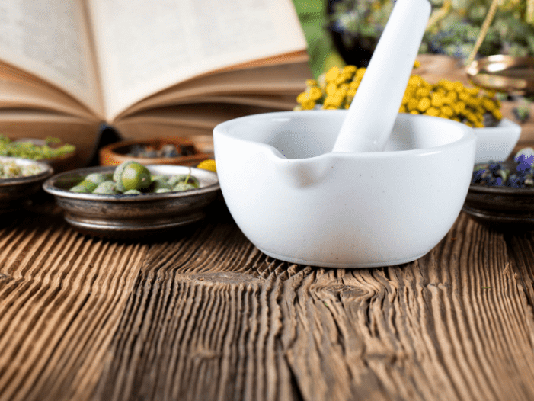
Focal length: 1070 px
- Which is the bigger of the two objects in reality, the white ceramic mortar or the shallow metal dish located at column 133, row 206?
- the white ceramic mortar
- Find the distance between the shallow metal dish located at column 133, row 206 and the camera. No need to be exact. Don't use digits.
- fifty-five centimetres
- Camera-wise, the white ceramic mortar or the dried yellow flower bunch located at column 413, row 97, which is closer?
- the white ceramic mortar
